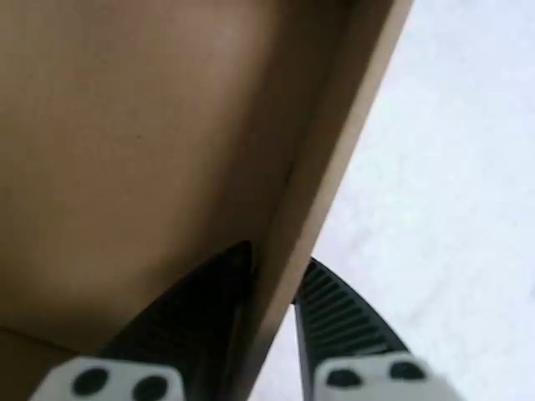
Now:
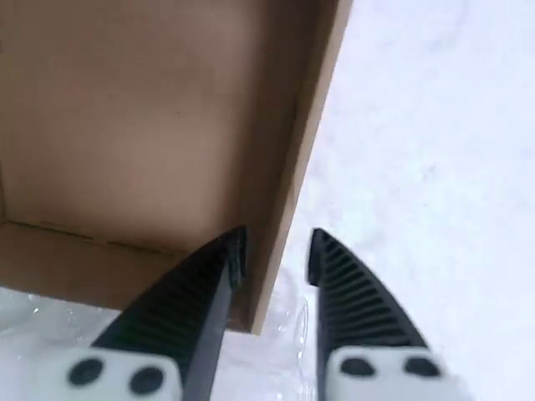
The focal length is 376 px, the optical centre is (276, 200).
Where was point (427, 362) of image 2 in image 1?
on the gripper
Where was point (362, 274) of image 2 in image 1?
on the gripper
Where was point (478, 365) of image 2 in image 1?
out of view
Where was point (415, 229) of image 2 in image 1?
out of view
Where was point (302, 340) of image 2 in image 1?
out of view
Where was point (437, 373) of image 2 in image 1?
on the gripper
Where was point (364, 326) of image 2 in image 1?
on the gripper
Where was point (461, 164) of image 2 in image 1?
out of view
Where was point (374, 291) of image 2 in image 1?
on the gripper
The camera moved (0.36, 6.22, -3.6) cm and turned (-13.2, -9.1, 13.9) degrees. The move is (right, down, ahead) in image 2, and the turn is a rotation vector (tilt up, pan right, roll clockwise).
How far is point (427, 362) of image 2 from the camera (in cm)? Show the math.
In image 1: it moves with the camera, so can't triangulate
Depth by eye ≈ 7.8 cm
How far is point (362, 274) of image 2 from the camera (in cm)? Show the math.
In image 1: it moves with the camera, so can't triangulate
Depth by eye ≈ 11.2 cm
